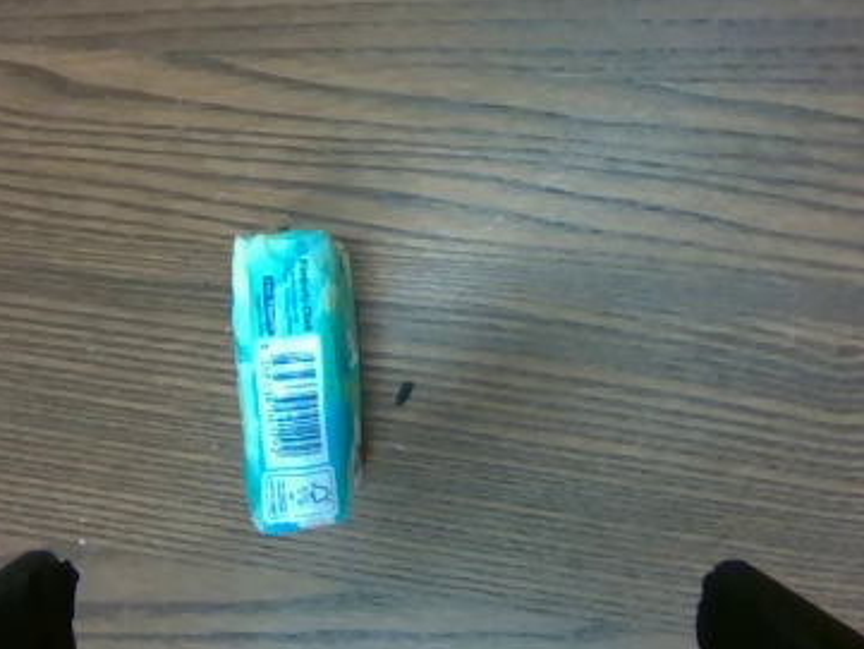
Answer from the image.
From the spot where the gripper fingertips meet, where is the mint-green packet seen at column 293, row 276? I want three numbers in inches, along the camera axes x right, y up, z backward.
(-1.1, 1.7, -3.8)

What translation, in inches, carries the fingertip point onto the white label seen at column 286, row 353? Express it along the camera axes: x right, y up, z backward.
(-1.1, 1.0, -3.8)

